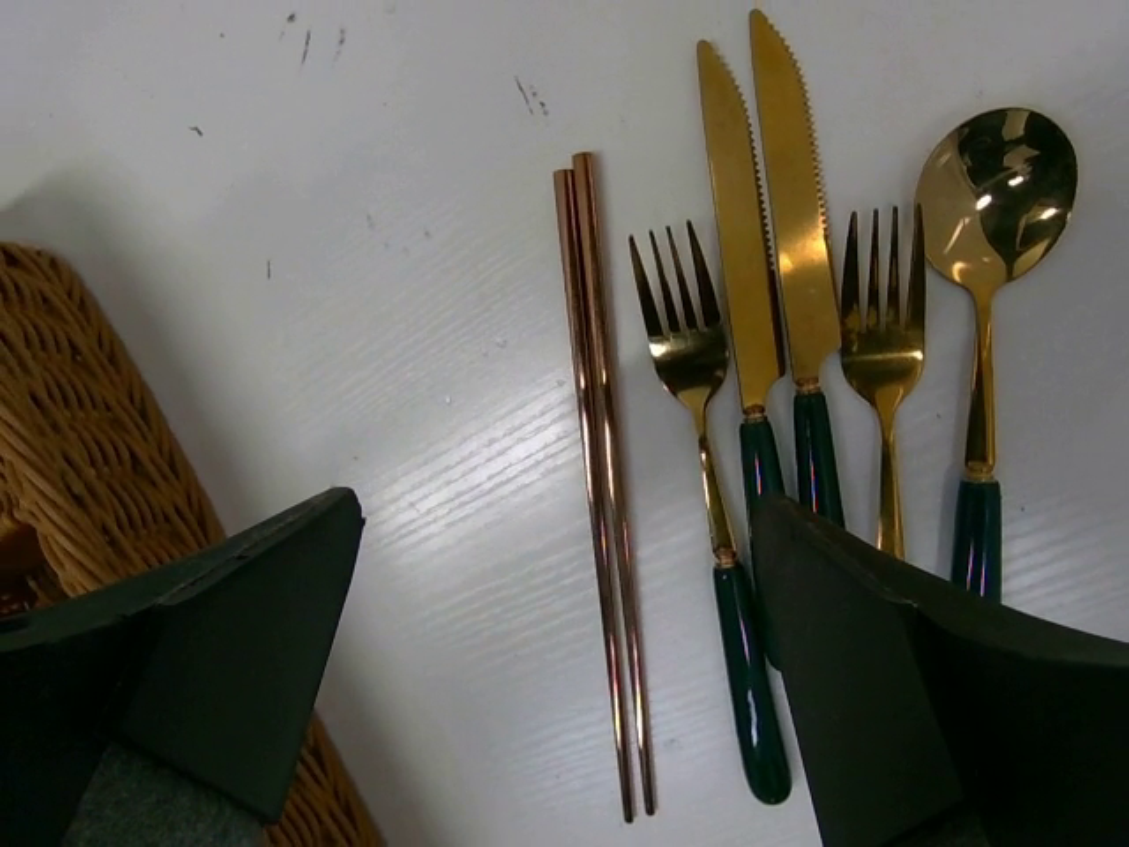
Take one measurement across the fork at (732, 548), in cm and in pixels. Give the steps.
Physical size ≈ 16.4 cm
Opposite edges: (681, 315), (787, 794)
Size in pixels = √((787 - 681)² + (794 - 315)²) = 491 px
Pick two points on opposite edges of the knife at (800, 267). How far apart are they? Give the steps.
Physical size ≈ 1.6 cm
Opposite edges: (778, 270), (830, 264)
Size in pixels = √((830 - 778)² + (270 - 264)²) = 52 px
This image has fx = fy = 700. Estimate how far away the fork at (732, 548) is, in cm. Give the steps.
Depth = focal length · physical size / size in pixels = 700 · 16.4 / 491 = 23.4 cm
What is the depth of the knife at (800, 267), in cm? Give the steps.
Depth = focal length · physical size / size in pixels = 700 · 1.6 / 52 = 21.5 cm
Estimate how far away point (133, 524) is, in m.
0.247
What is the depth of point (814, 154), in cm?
20.7
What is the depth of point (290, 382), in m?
0.264
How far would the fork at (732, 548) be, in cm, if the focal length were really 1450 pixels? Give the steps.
Depth = focal length · physical size / size in pixels = 1450 · 16.4 / 491 = 48.4 cm
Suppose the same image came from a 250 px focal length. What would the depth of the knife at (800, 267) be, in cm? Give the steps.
Depth = focal length · physical size / size in pixels = 250 · 1.6 / 52 = 7.7 cm
